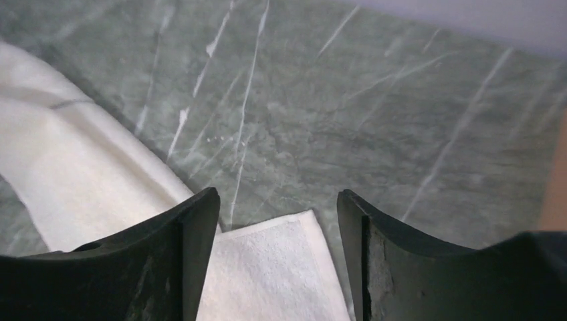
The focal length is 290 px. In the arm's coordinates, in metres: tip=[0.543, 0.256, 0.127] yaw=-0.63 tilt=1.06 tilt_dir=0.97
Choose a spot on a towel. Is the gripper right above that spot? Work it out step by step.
Towel: at (91, 182)
Spot straight below the gripper: (289, 204)
Gap right in the image ≈ -0.180 m
Gap up in the image ≈ 0.018 m
Image right, in the arm's axes = (cos(yaw), sin(yaw)) = (cos(-0.63), sin(-0.63)) = (0.808, -0.589)
Image up, in the arm's axes = (-sin(yaw), cos(yaw)) = (0.589, 0.808)
Move = gap right × image right + gap up × image up = -0.180 × (0.808, -0.589) + 0.018 × (0.589, 0.808) = (-0.135, 0.121) m
Target = tip + move = (0.543, 0.256) + (-0.135, 0.121) = (0.408, 0.377) m
Length of the move = √((-0.135)² + 0.121²) = 0.181 m
Lined up (within 0.02 m)? 0.181 ≥ 0.02, so no
